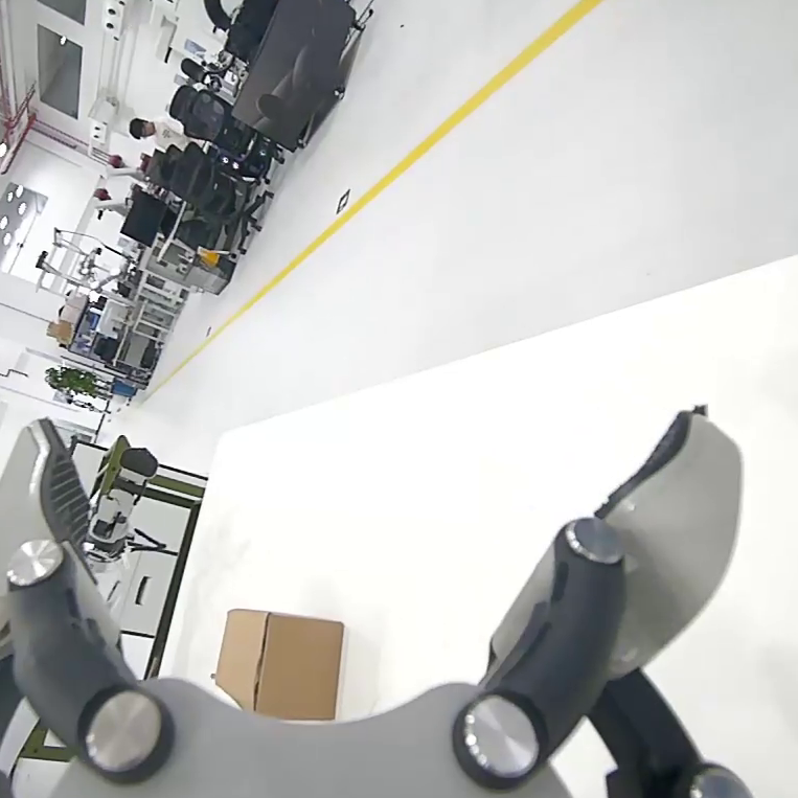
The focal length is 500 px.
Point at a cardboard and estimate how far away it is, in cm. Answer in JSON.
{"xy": [277, 661], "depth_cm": 42.7}
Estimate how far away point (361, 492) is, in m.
0.522
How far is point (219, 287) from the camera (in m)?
3.916
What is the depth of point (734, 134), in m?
0.946
